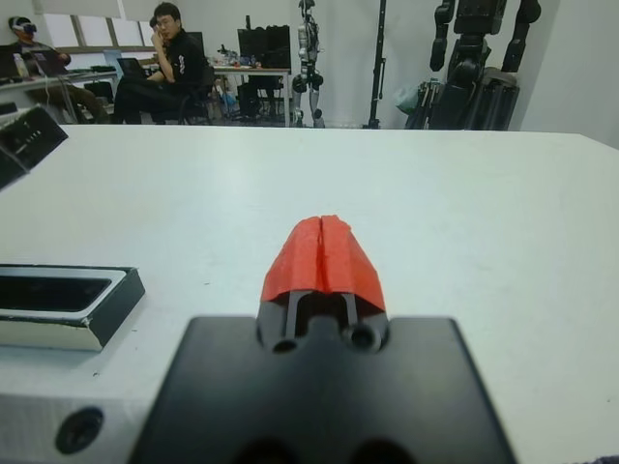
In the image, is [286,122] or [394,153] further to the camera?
[286,122]

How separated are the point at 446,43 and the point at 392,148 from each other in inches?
54.89

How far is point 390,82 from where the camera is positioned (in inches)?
90.76

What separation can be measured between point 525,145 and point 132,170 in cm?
66.8

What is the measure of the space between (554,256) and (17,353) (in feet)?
1.199

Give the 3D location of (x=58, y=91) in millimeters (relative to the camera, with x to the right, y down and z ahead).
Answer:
(-1852, -1133, 1995)

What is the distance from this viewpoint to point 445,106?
155.7 cm

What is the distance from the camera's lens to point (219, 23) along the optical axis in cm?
269.8

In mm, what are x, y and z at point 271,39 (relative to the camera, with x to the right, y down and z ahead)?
(-400, -1777, 2413)

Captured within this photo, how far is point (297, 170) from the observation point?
40.5 cm

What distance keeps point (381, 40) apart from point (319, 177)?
2153mm

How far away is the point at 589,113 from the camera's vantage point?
1.324 meters

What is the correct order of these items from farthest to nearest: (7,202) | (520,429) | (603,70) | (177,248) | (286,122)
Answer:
(286,122) > (603,70) > (7,202) > (177,248) > (520,429)

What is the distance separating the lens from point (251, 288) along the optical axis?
7.72 inches

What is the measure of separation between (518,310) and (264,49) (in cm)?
296.3

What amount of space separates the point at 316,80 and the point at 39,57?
1808mm

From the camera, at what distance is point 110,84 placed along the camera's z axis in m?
2.548

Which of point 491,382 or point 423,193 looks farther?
point 423,193

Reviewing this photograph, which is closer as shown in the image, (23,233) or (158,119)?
(23,233)

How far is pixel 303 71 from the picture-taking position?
2038 mm

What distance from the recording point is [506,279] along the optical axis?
208 mm

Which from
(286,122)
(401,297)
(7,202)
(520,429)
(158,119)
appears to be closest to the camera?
(520,429)

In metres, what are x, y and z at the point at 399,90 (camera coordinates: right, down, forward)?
(0.651, -1.289, 2.317)
